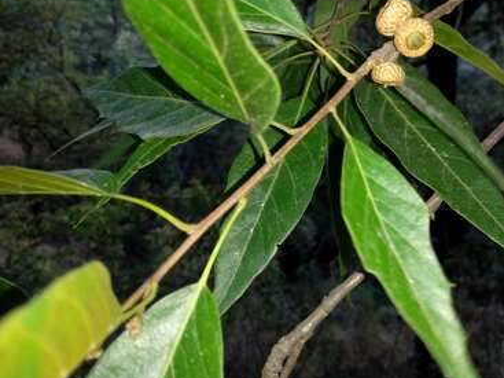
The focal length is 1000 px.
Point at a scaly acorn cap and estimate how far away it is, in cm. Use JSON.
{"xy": [414, 37], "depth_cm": 28.7}
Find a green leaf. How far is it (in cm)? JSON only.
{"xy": [451, 178], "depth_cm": 32.3}
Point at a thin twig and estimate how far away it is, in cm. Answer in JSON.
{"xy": [359, 76], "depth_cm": 27.7}
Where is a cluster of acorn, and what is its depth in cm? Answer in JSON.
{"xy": [404, 37], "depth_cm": 28.8}
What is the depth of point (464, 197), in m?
0.32
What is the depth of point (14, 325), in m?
0.17
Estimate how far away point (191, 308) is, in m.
0.27
